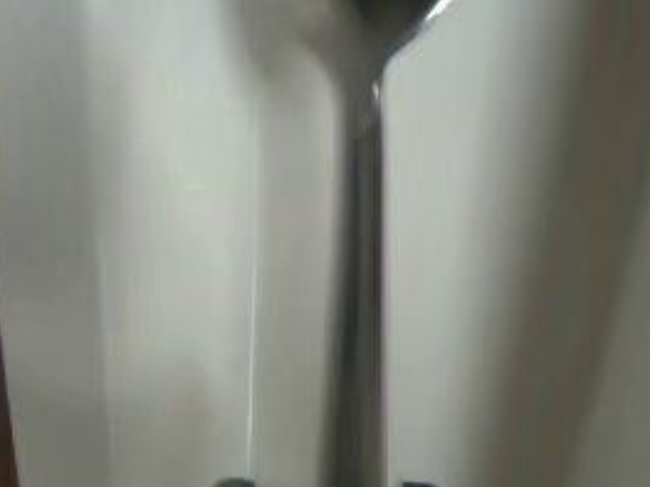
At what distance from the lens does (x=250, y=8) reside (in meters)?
0.141

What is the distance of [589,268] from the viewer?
15.4 cm

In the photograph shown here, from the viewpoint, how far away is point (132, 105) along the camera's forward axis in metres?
0.125

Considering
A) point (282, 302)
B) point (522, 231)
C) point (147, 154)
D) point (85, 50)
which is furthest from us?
point (282, 302)

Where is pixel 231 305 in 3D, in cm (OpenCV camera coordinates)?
(-2.0, 1.3, 17.6)

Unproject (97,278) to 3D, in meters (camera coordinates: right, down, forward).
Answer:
(-0.036, 0.006, 0.128)

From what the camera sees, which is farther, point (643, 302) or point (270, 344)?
point (270, 344)

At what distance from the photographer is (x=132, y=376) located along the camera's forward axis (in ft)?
0.470

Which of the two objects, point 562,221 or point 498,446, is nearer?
point 562,221

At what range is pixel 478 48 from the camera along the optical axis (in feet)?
0.464

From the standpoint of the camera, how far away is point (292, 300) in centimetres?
17.4

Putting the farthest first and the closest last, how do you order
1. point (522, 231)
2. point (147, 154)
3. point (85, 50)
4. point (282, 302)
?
point (282, 302) > point (522, 231) > point (147, 154) > point (85, 50)

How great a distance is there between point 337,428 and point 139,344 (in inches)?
2.33

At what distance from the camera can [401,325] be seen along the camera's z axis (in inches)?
6.67

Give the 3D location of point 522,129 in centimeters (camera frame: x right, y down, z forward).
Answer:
(3.6, -2.1, 14.6)

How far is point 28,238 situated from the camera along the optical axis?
0.415 ft

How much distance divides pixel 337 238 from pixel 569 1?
0.062 meters

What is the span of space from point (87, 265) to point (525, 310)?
8.5 cm

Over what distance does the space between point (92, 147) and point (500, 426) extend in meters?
0.106

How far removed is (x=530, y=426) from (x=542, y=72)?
0.076 metres

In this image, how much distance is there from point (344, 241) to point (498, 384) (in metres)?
0.045

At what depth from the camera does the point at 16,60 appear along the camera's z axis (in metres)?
0.113

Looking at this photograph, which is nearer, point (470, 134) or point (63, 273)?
point (63, 273)
